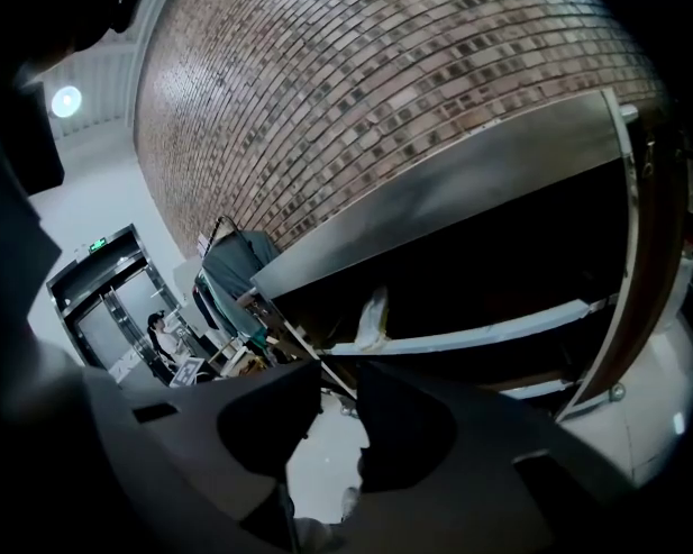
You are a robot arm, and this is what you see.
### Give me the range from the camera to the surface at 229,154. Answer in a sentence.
The z-distance from the camera to the surface at 229,154 is 80.4 centimeters.

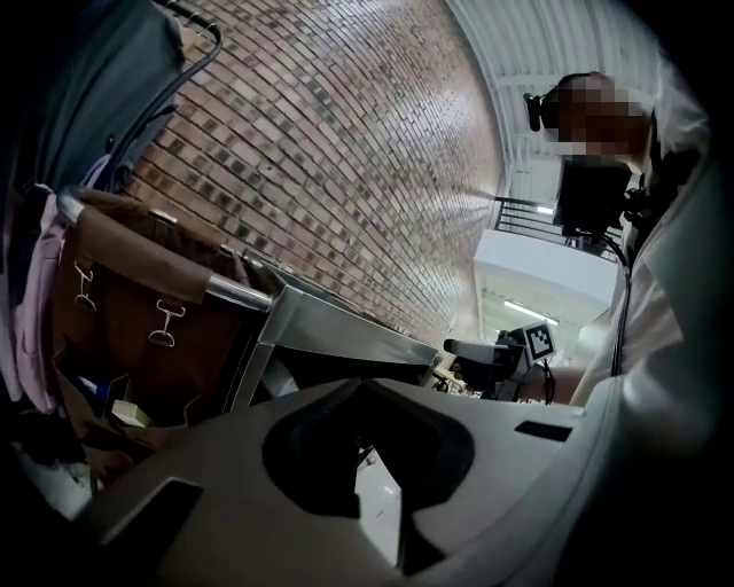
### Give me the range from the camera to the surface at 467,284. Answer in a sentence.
The z-distance from the camera to the surface at 467,284 is 264.9 centimeters.

